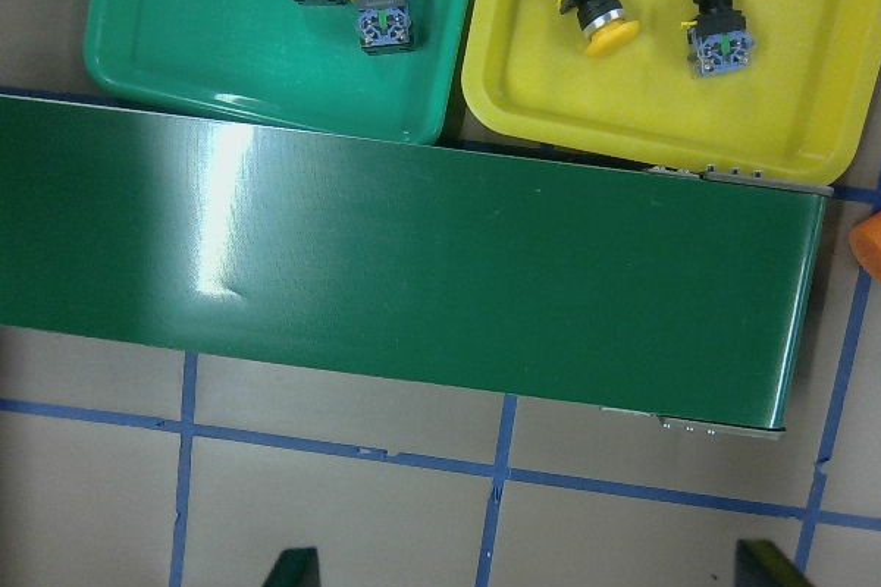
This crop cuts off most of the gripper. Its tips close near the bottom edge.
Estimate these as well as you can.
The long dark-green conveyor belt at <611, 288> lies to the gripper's right.
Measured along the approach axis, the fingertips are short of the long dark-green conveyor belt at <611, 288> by 10.7 in.
